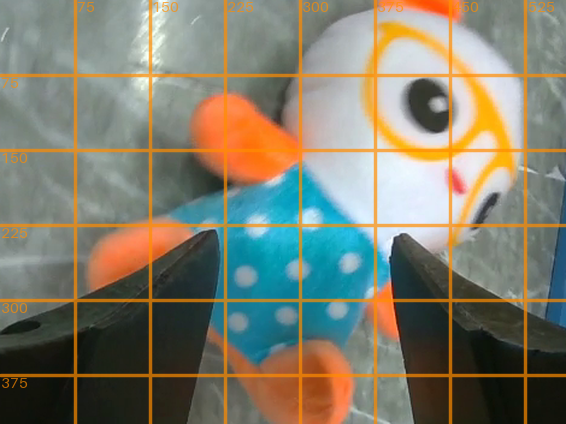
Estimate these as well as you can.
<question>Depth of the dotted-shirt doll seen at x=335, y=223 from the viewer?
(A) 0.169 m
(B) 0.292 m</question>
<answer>A</answer>
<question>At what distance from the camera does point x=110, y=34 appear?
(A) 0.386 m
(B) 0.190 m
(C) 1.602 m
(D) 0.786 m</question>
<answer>B</answer>
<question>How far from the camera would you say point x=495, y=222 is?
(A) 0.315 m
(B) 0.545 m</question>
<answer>A</answer>
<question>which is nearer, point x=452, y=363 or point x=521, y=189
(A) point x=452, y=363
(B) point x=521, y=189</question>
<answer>A</answer>
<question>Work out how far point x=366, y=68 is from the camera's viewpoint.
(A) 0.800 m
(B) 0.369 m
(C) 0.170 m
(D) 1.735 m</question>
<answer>C</answer>
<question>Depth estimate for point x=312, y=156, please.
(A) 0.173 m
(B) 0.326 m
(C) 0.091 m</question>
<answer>A</answer>
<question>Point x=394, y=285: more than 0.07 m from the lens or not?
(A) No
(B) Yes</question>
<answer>B</answer>
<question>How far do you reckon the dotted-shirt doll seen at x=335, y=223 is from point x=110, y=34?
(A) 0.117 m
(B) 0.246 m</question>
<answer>A</answer>
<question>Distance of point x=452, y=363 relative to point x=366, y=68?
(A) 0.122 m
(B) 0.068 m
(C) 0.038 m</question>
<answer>A</answer>
